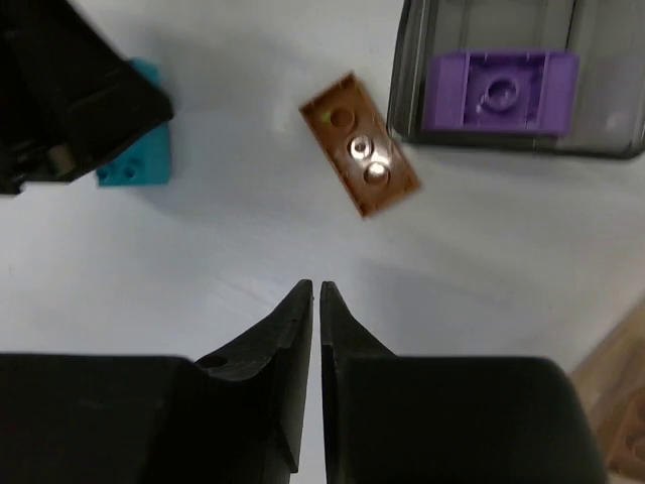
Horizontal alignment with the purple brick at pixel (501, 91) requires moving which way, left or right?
Right
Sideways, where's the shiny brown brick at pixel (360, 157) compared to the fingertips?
Right: 2.0 cm
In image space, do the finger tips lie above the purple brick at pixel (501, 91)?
No
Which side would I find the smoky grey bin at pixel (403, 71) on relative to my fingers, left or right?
Right
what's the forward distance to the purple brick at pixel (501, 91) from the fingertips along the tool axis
7.1 cm
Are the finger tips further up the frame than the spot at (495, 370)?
Yes
